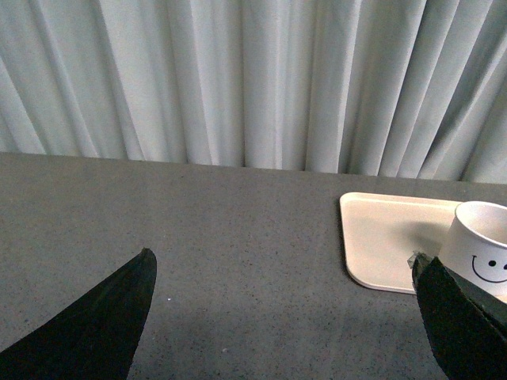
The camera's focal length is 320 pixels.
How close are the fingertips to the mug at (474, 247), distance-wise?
Close to 36.5 centimetres.
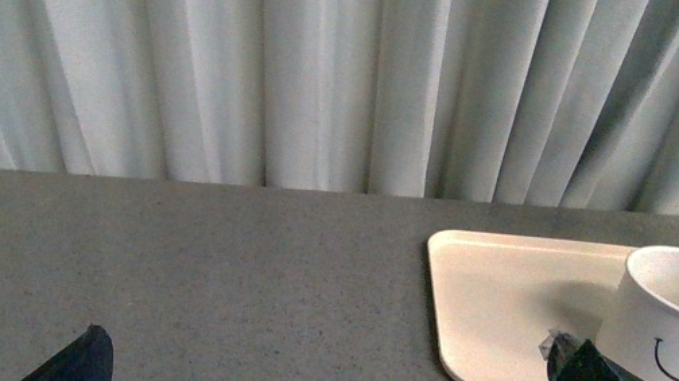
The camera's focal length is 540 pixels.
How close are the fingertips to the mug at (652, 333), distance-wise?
Close to 37.4 centimetres.
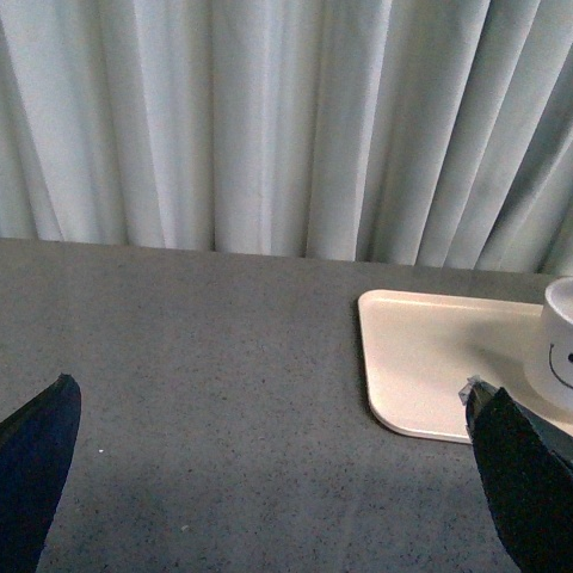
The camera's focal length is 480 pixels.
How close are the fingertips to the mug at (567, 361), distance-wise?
Close to 37.5 centimetres.
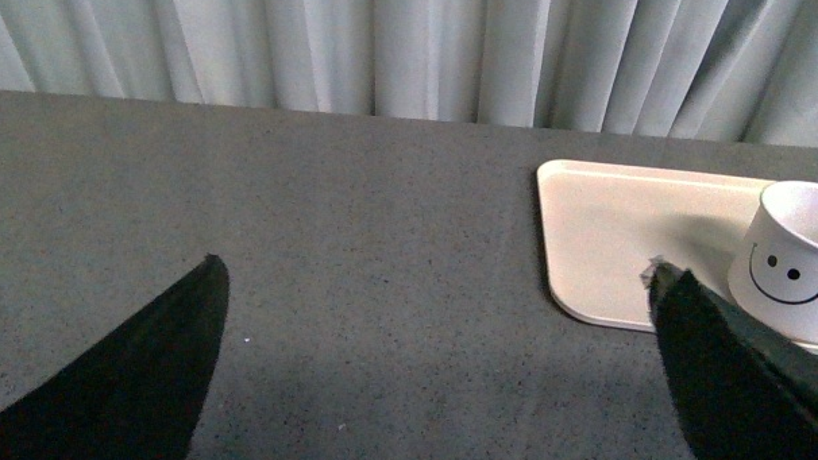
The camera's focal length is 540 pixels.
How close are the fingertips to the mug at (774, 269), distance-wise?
Close to 37.7 centimetres.
